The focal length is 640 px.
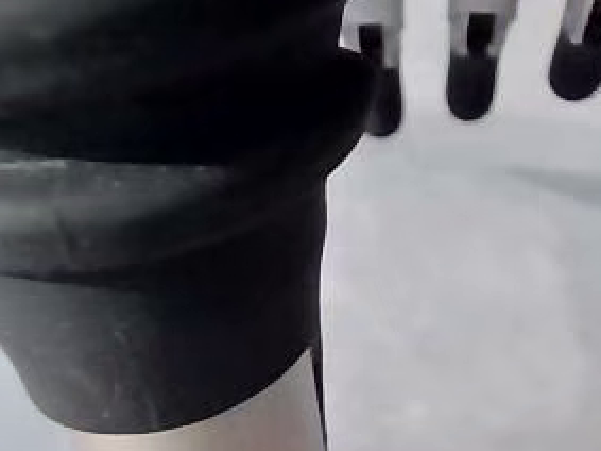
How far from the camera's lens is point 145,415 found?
6.8 cm

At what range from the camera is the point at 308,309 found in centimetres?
7.5

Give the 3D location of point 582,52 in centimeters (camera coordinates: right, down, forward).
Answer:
(6.7, -4.2, 14.3)

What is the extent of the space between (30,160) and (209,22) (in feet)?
0.06

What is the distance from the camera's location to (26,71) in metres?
0.05

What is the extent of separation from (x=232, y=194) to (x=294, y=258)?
13 millimetres

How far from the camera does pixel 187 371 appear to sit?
0.217 feet

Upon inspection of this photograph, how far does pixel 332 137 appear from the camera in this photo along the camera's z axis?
6.0 centimetres

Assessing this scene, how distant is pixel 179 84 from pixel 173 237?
13 mm

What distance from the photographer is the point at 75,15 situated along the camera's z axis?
0.157 ft

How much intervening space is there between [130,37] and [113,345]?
0.03 metres

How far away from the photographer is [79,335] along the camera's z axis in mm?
63

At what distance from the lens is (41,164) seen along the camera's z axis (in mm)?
56

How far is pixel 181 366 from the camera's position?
0.216 feet

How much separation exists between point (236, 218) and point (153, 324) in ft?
0.04

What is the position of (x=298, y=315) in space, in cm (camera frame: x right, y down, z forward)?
(0.0, 1.0, 7.2)

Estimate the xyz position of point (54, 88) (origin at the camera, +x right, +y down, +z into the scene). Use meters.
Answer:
(-0.017, -0.010, 0.051)
